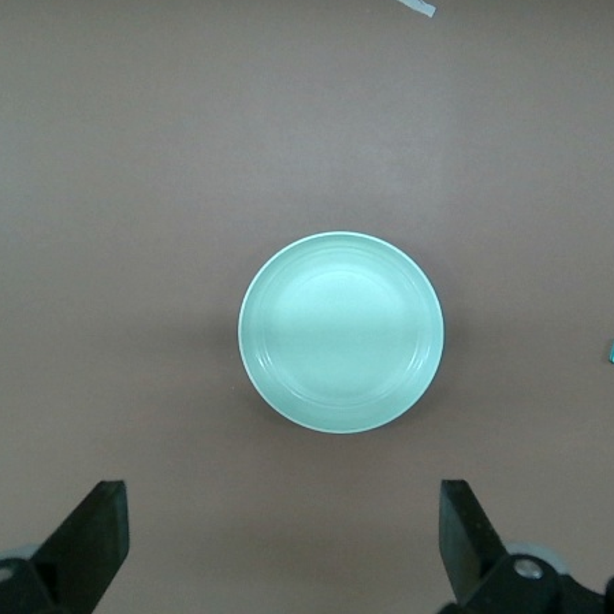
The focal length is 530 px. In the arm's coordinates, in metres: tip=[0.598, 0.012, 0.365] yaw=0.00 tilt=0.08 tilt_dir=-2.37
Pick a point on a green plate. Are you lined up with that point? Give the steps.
Green plate: at (339, 319)
Where the gripper would land: (328, 302)
Error right in the picture ~ 0.010 m
Error up in the picture ~ -0.018 m
Picture right, in the arm's axes = (cos(yaw), sin(yaw)) = (cos(0.00), sin(0.00)) = (1.000, 0.000)
Picture up, in the arm's axes = (-sin(yaw), cos(yaw)) = (0.000, 1.000)
Move = error right * picture right + error up * picture up = 0.010 * (1.000, 0.000) + (-0.018) * (0.000, 1.000) = (0.010, -0.018) m
Goal = tip + move = (0.598, 0.012) + (0.010, -0.018) = (0.608, -0.006) m
Distance to move = sqrt(0.010**2 + (-0.018)**2) = 0.021 m
Lined up (within 0.02 m)? 0.021 >= 0.02, so no
